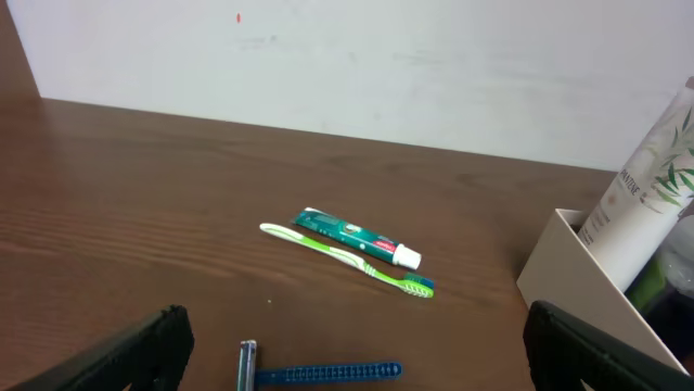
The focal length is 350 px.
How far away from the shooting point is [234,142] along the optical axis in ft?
1.790

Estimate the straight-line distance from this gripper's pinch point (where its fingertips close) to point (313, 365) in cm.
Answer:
18.5

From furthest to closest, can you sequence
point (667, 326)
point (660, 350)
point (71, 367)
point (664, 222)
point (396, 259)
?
point (396, 259) → point (667, 326) → point (664, 222) → point (660, 350) → point (71, 367)

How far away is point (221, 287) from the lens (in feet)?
1.003

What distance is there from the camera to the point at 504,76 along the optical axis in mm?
549

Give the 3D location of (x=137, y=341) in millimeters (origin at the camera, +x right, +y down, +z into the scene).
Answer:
(-45, 30, 73)

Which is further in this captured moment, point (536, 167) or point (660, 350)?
point (536, 167)

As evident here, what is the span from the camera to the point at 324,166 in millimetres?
514

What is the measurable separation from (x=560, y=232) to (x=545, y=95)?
359 mm

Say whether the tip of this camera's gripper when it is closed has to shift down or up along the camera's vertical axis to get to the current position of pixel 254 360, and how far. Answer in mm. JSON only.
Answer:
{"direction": "down", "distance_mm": 79}

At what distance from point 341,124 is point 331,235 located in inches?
11.42

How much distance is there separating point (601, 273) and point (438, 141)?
40.3 cm

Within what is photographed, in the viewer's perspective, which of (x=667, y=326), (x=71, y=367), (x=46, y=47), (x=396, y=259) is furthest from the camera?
(x=46, y=47)

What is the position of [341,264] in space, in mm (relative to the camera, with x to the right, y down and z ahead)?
(-9, 67, 347)

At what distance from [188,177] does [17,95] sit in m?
0.392

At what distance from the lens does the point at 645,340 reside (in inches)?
7.83

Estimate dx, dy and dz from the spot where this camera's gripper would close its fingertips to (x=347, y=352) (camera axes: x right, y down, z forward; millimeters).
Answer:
(-1, 85, 172)

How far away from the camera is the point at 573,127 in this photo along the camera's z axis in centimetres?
58.3

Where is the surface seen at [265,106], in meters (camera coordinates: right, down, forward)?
(-0.144, -0.153, 0.599)

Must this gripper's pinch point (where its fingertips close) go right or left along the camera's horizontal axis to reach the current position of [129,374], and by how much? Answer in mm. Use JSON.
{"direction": "left", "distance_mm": 44}

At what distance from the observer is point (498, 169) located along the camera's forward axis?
575 millimetres

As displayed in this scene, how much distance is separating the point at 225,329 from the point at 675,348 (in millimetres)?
329

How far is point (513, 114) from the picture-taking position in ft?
1.898

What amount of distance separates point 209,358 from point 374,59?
465 millimetres

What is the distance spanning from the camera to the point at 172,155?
491mm

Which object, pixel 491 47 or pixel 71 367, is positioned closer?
pixel 71 367

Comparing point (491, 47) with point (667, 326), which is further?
point (491, 47)
